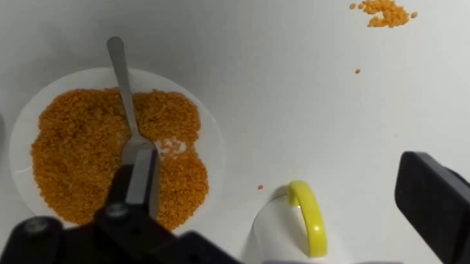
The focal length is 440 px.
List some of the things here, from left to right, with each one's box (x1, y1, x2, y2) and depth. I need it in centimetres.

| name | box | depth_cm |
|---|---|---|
| white plate | [9, 67, 225, 233] | 39.1 |
| orange lentil | [31, 89, 209, 229] | 38.3 |
| metal spoon | [107, 37, 155, 164] | 38.5 |
| white mug yellow handle | [288, 180, 327, 258] | 38.1 |

